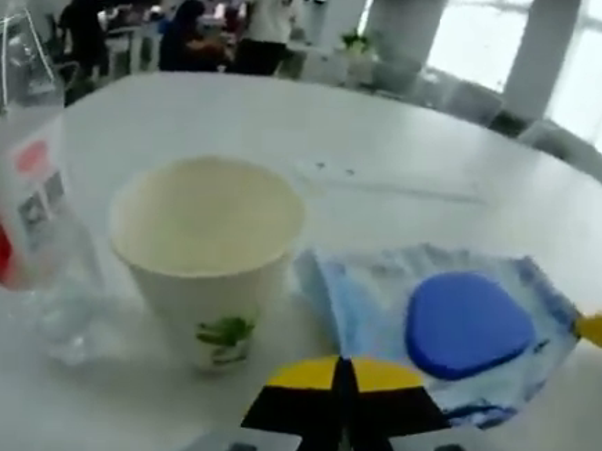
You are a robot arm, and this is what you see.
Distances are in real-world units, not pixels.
the spot at <108, 375> → the spot at <107, 266> length: 3.0 in.
the spot at <486, 240> to the spot at <539, 111> dist: 106.3 in.
distance from camera to the spot at <539, 111>: 72.8 in.
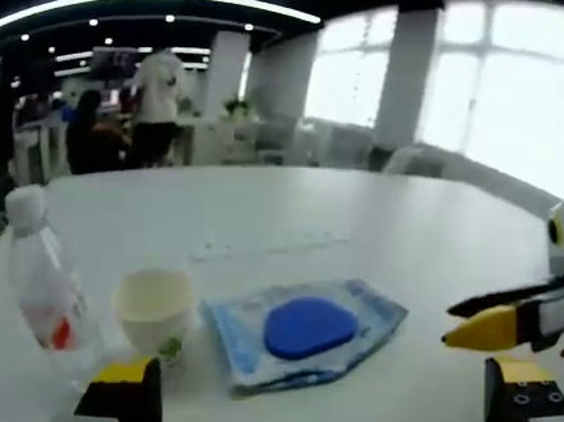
the spot at <491, 220> → the spot at <196, 209> length: 40.2 in.
the spot at <287, 401> to the spot at <348, 252> dist: 12.2 in.
distance from camera to the spot at <491, 220>: 33.7 in.
